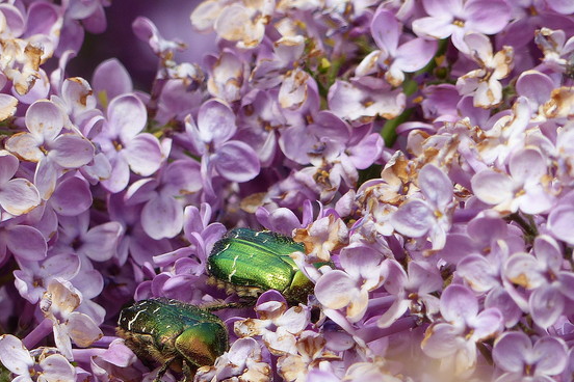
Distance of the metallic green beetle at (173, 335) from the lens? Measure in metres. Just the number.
0.214
